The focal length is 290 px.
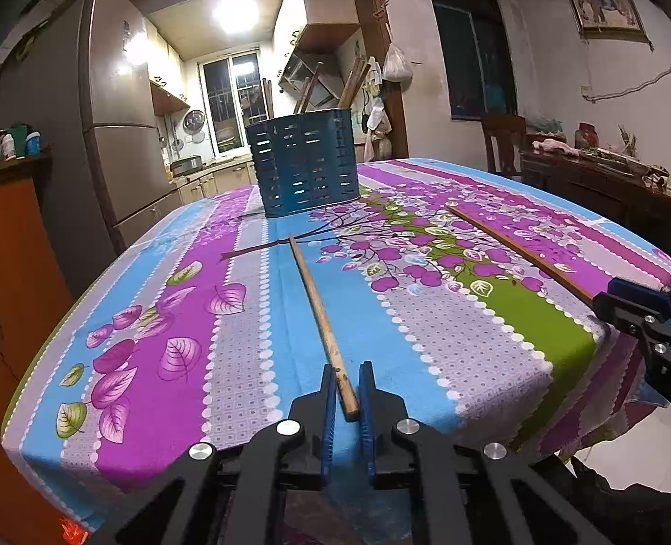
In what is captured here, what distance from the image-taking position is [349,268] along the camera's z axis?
0.23 m

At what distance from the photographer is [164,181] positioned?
44.38 inches

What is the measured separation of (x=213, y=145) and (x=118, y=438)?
12.197 feet

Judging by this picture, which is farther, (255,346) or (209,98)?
(209,98)

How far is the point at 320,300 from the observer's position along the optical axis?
0.632ft

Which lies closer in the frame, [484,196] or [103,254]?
[484,196]

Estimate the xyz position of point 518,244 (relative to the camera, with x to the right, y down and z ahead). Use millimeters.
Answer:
(173, -30, 232)

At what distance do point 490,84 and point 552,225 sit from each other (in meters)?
2.15

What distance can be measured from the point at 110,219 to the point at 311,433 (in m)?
0.99

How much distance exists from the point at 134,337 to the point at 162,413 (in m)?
0.10

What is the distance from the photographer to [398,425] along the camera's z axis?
2.82 inches

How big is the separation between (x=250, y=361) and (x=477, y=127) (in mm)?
2107

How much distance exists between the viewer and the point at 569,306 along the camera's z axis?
144 mm

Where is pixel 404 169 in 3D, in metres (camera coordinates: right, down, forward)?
(0.162, -0.247, 0.638)

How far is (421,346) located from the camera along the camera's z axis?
14.4cm

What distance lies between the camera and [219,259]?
30.2cm

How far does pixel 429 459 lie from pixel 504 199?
0.41 m

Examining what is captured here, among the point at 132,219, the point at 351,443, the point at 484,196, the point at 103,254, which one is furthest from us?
the point at 132,219

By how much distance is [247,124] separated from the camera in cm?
318.9

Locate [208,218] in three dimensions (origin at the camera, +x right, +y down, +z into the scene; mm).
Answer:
(-241, -106, 503)

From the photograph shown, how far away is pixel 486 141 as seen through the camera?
1.67 metres

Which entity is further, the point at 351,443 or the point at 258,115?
the point at 258,115

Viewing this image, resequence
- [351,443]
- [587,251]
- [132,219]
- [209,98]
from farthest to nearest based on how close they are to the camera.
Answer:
[209,98] > [132,219] > [587,251] > [351,443]
